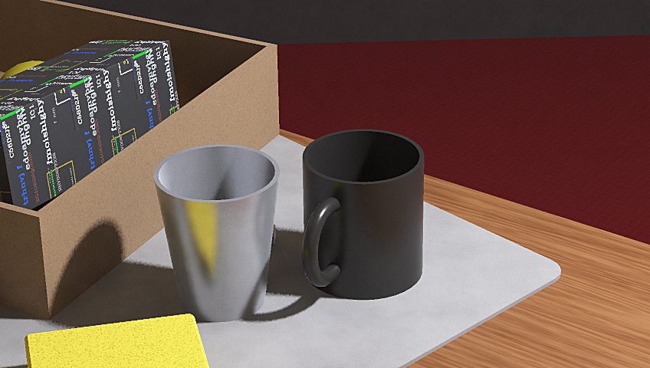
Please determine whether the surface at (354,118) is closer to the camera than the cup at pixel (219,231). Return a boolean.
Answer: false
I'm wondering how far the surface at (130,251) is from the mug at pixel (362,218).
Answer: 178 mm
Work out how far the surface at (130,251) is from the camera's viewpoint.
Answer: 1184 mm
